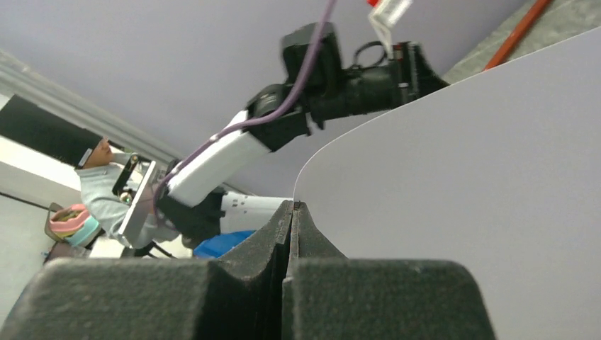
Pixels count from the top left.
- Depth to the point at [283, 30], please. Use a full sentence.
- The distance between the lens and the point at [283, 30] is 63.5 cm.
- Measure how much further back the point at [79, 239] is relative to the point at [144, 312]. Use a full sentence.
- The distance from the camera to the point at [79, 239] exceeds that to the point at [144, 312] by 230.7 cm.
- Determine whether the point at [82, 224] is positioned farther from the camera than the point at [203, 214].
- Yes.
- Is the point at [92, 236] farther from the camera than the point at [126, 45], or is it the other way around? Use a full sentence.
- Of the point at [92, 236] and the point at [126, 45], the one sitting further away is the point at [92, 236].
